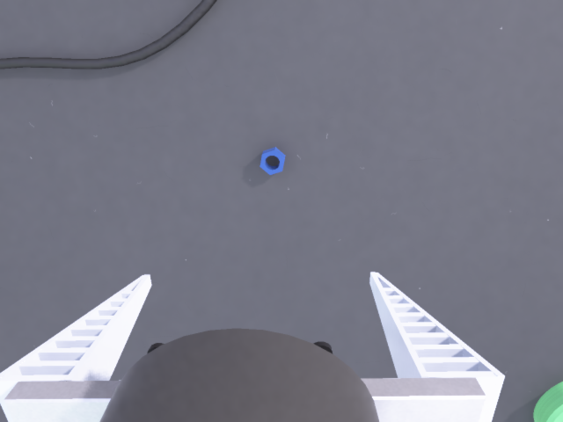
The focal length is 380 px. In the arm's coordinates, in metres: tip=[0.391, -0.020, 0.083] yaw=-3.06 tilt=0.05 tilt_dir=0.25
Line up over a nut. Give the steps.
Nut: at (268, 167)
Going straight down, the gripper lands at: (280, 169)
Offset right in the image ≈ -0.009 m
Offset up in the image ≈ 0.001 m
Image right, in the arm's axes = (cos(yaw), sin(yaw)) = (cos(-3.06), sin(-3.06)) = (-0.997, -0.082)
Image up, in the arm's axes = (-sin(yaw), cos(yaw)) = (0.082, -0.997)
Move = offset right × image right + offset up × image up = -0.009 × (-0.997, -0.082) + 0.001 × (0.082, -0.997) = (0.009, 0.000) m
Goal = tip + move = (0.391, -0.020) + (0.009, 0.000) = (0.400, -0.020) m
Length of the move = √(0.009² + 0.000²) = 0.009 m
Already lined up (within 0.02 m)? 0.009 < 0.02, so yes
